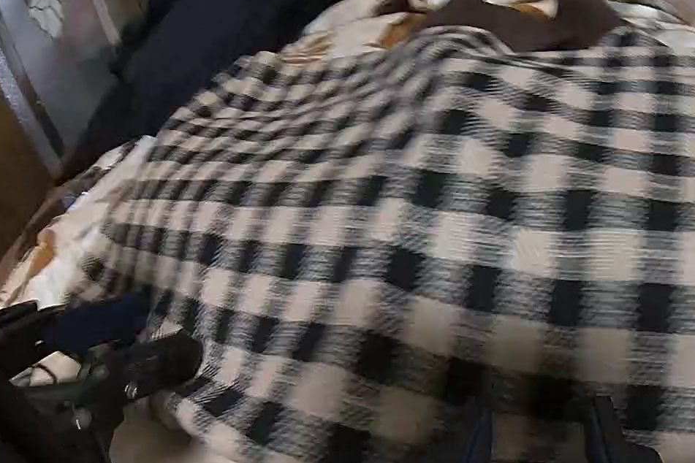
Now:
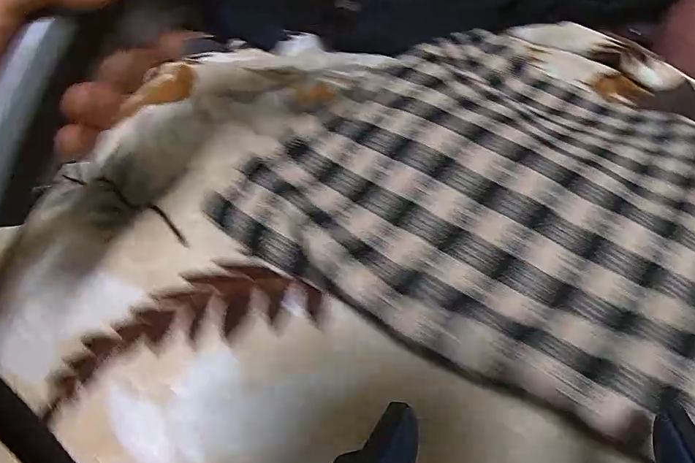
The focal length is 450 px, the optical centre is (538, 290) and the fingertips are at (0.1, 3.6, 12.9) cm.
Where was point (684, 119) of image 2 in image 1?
[432, 30]
